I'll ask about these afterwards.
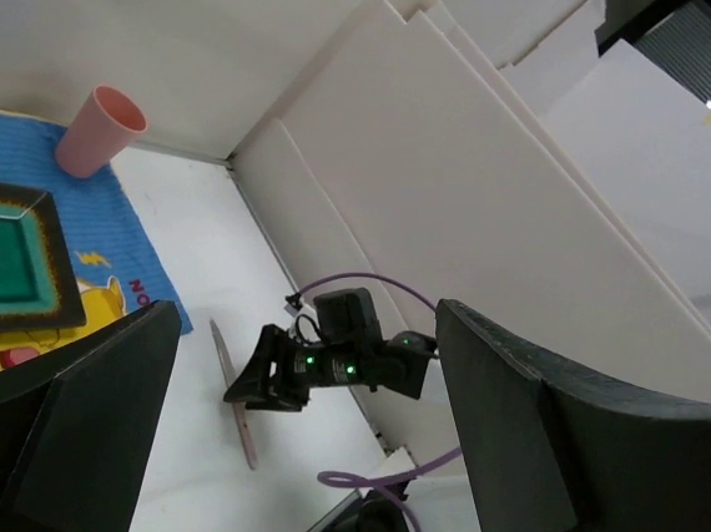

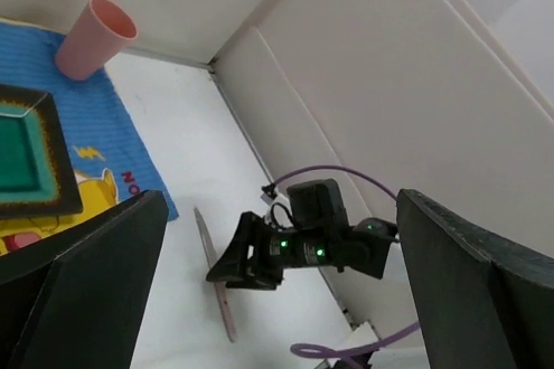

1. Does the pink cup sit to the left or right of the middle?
Left
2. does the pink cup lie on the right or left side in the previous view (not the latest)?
Left
